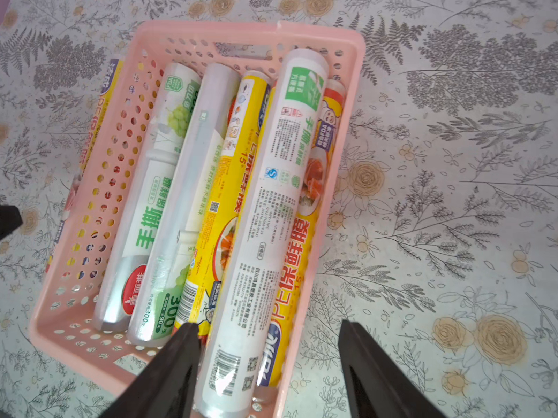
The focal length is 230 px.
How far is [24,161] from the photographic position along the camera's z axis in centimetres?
37.0

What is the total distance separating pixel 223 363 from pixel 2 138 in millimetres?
538

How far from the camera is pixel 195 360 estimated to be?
8.6 centimetres

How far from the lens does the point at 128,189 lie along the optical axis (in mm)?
292

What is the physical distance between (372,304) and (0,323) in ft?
1.690

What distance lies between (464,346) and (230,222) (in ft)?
0.838

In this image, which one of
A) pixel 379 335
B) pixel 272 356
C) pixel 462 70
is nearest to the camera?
pixel 272 356

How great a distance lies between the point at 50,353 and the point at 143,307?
85mm

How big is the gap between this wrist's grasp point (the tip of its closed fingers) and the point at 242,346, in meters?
0.120

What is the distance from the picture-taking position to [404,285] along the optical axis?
249 millimetres

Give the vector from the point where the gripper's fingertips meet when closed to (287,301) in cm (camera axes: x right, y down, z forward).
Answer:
(1.2, 3.4, 13.4)

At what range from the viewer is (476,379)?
226 millimetres

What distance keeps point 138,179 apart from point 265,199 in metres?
0.170

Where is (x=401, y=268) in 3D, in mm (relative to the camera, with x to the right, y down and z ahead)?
(126, 58, 252)

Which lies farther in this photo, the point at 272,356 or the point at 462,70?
the point at 462,70

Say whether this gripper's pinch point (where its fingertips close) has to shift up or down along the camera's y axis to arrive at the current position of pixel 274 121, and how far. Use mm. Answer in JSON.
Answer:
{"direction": "up", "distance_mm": 127}

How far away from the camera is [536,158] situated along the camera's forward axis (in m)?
0.248

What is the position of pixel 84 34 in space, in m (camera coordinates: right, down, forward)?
(-0.347, -0.290, 0.395)

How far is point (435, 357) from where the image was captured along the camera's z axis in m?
0.234

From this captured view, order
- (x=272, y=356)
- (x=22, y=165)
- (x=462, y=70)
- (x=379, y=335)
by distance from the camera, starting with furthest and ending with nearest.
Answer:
1. (x=22, y=165)
2. (x=462, y=70)
3. (x=379, y=335)
4. (x=272, y=356)

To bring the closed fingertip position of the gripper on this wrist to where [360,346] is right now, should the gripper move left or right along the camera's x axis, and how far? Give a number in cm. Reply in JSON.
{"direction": "right", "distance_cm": 3.1}

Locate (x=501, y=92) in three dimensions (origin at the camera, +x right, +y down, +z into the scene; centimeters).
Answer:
(24.0, -11.8, 26.5)

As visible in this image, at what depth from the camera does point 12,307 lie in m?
0.327

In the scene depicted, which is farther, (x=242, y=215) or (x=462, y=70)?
(x=462, y=70)

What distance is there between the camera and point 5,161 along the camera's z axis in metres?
0.377

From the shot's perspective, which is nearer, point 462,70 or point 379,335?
point 379,335

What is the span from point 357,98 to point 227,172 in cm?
18.0
